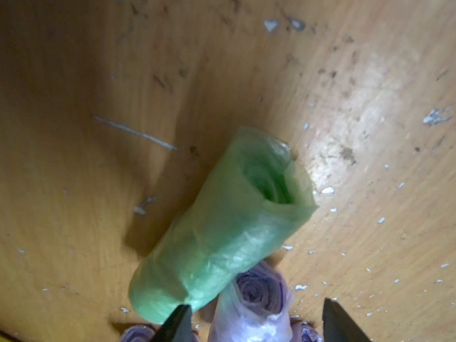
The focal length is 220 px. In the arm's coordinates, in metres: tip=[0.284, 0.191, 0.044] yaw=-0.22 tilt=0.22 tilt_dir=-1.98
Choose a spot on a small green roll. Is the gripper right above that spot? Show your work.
Small green roll: pixel (222, 226)
Where the gripper would land: (256, 239)
Gap right in the image ≈ -0.012 m
Gap up in the image ≈ 0.040 m
Image right, in the arm's axes = (cos(yaw), sin(yaw)) = (cos(-0.22), sin(-0.22)) = (0.976, -0.218)
Image up, in the arm's axes = (-sin(yaw), cos(yaw)) = (0.218, 0.976)
Move = gap right × image right + gap up × image up = -0.012 × (0.976, -0.218) + 0.040 × (0.218, 0.976) = (-0.003, 0.042) m
New position = tip + move = (0.284, 0.191) + (-0.003, 0.042) = (0.281, 0.233) m
Length of the move = √((-0.003)² + 0.042²) = 0.042 m
Lined up (within 0.02 m)? 0.042 ≥ 0.02, so no
